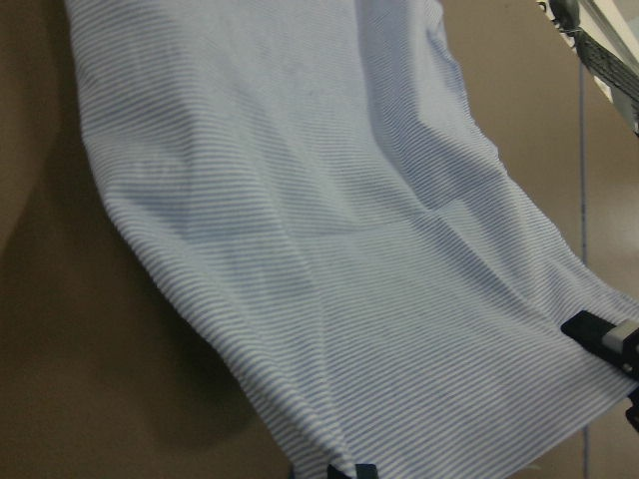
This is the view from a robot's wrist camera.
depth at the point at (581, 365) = 26.7 centimetres
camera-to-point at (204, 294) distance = 18.8 centimetres
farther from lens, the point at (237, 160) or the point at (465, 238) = the point at (465, 238)
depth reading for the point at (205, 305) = 18.6 centimetres
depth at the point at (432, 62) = 36.7 centimetres
